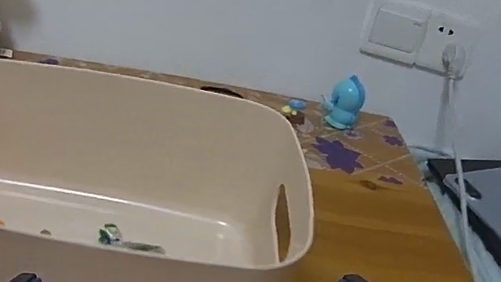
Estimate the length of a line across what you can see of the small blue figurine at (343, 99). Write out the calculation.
True size ≈ 7.3 cm
Edges: (333, 127), (353, 75)
Apparent size = sqrt((353 - 333)^2 + (127 - 75)^2) = 56 px
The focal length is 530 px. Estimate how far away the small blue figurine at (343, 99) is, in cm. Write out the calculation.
Distance from the camera = focal length * true size / apparent size = 530 * 7.3 / 56 = 69.1 cm
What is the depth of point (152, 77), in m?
0.73
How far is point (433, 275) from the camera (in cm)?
45.4
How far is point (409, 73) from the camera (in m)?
0.73
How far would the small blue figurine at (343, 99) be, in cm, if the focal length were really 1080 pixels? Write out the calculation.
Distance from the camera = focal length * true size / apparent size = 1080 * 7.3 / 56 = 140.8 cm
